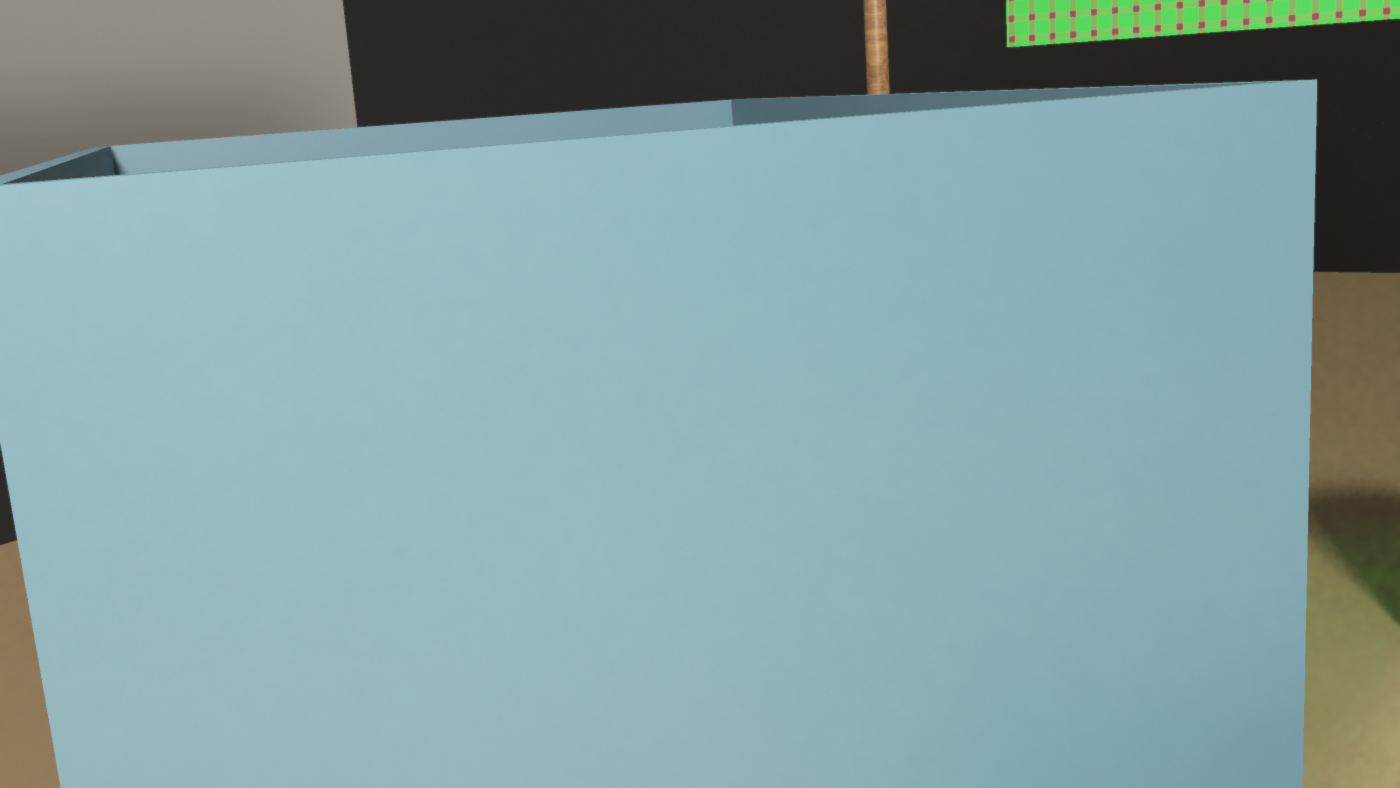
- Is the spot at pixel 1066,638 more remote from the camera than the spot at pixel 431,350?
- Yes.
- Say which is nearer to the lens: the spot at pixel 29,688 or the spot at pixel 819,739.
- The spot at pixel 819,739.
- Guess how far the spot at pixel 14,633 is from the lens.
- Roughly 26.7 in.
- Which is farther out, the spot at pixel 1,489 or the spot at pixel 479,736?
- The spot at pixel 1,489.
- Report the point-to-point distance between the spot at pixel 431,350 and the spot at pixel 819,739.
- Roughly 5.1 in.
